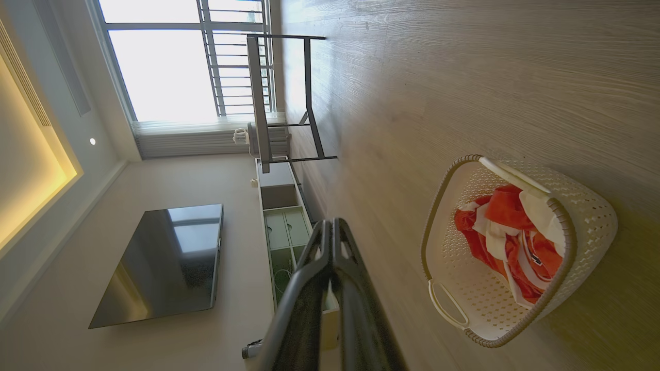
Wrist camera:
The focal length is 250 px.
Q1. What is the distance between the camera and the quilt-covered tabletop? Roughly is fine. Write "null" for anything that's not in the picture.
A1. null

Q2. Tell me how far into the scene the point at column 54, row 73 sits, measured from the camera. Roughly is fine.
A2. 2.5 m

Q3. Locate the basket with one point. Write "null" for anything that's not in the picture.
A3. column 454, row 257

